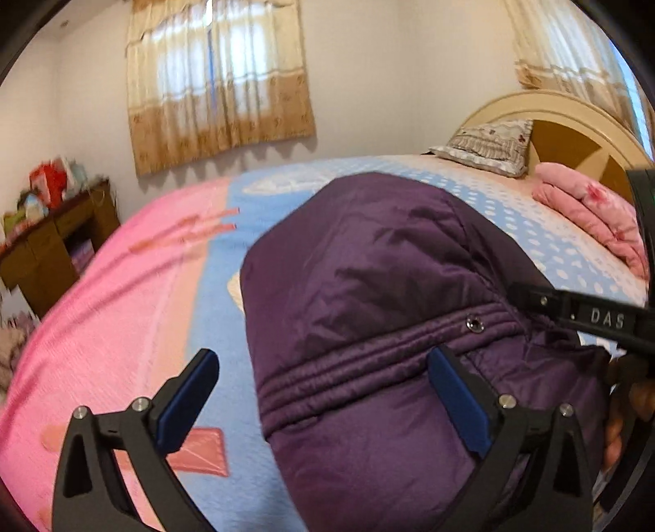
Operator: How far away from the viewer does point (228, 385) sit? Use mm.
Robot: 205 millimetres.
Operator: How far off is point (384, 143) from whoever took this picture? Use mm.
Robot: 1837 millimetres.
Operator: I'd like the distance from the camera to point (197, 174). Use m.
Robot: 1.625 metres.
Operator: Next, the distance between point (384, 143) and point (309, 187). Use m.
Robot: 1.515 metres.
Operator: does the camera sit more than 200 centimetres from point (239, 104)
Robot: No.
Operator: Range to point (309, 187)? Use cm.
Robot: 72.9 centimetres.
